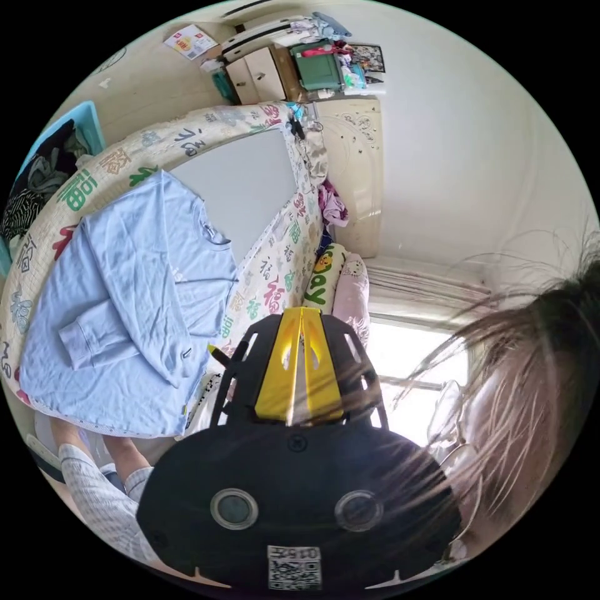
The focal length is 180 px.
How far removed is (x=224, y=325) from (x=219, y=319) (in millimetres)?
61

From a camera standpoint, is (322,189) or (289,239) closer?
(289,239)

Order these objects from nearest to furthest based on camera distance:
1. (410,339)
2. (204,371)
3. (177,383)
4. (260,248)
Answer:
1. (177,383)
2. (204,371)
3. (260,248)
4. (410,339)

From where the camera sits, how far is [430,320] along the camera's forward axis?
5.649 feet

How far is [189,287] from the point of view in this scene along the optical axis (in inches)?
18.71

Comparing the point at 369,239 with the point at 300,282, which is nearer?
the point at 300,282

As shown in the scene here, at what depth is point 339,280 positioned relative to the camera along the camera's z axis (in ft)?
4.938

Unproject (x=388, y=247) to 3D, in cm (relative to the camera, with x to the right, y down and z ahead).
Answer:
(115.9, -78.2, 210.8)

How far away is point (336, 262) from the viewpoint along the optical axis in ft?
5.118

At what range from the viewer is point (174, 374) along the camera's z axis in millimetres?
416

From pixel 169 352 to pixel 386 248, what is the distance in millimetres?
2480

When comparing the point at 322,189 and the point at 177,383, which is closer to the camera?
the point at 177,383

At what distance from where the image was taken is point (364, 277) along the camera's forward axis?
1.491 m

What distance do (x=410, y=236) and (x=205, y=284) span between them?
226.3 centimetres

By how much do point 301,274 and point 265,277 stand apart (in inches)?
20.61

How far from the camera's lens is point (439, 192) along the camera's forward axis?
3.984 feet

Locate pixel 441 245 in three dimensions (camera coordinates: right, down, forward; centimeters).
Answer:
(175.0, -75.4, 170.2)

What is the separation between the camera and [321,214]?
1582 millimetres

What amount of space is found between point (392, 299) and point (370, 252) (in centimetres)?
78.5

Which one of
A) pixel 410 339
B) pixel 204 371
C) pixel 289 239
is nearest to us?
pixel 204 371

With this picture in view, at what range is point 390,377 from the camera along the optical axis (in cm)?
171.6

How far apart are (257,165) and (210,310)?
67.5 centimetres

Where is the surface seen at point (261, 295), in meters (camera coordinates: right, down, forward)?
(-0.209, -0.053, 0.888)
